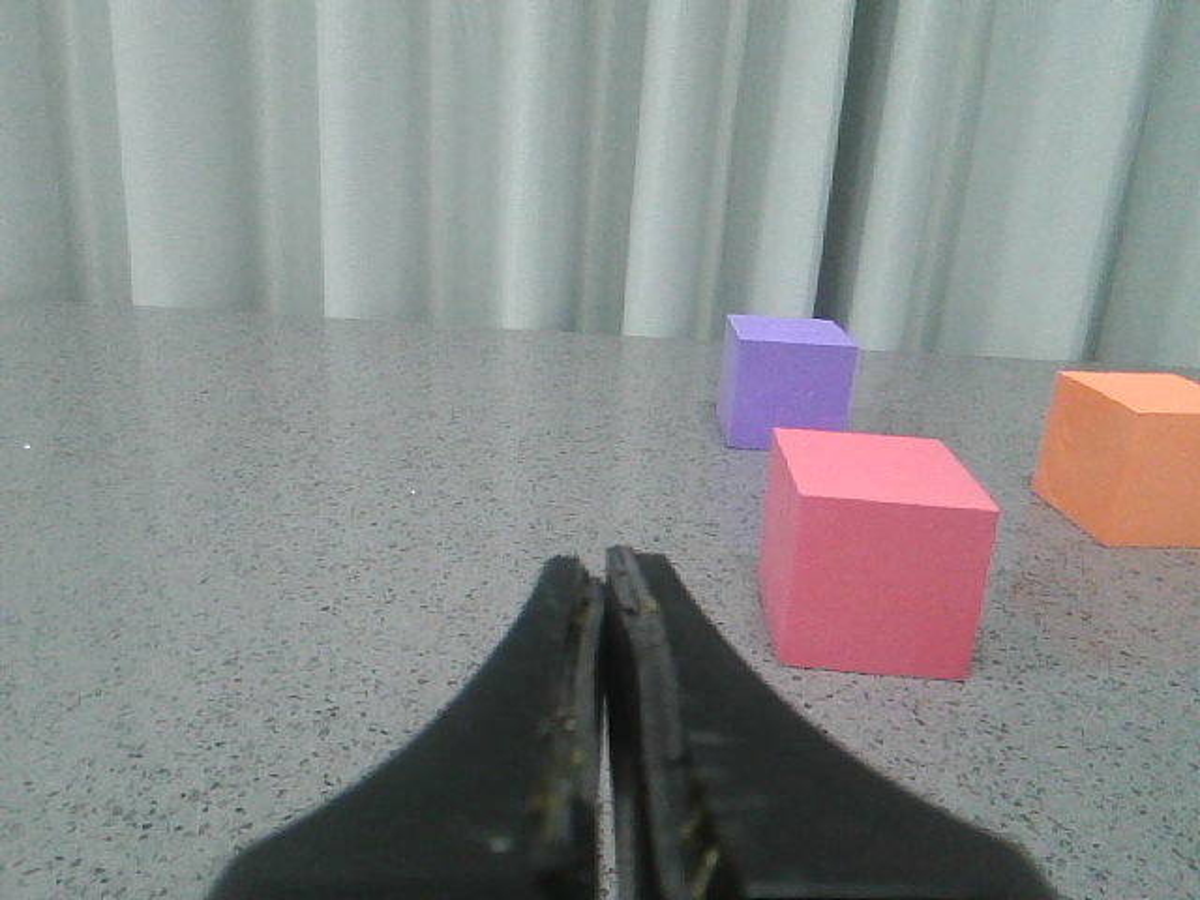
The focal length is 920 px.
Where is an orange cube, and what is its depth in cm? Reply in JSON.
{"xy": [1124, 454], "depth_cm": 39.2}
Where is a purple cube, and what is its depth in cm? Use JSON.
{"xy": [784, 379], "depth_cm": 47.6}
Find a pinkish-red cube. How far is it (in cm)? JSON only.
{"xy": [874, 550], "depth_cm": 28.5}
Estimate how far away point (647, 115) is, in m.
0.68
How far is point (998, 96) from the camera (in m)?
0.69
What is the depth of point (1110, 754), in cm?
26.8
